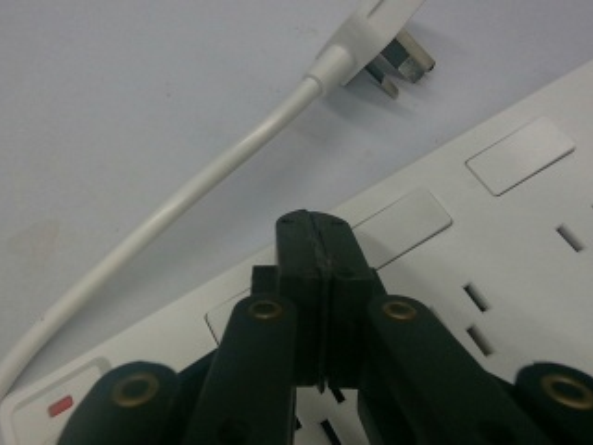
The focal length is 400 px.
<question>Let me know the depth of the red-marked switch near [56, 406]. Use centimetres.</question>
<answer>10.3 centimetres</answer>
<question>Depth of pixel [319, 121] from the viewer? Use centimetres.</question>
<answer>16.2 centimetres</answer>
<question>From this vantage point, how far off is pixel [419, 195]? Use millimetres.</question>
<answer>119 millimetres</answer>
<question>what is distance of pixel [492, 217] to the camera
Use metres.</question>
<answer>0.116 metres</answer>
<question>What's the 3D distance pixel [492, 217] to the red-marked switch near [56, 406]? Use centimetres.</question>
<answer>13.0 centimetres</answer>
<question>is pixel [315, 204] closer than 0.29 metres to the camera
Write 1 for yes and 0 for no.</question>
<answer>1</answer>
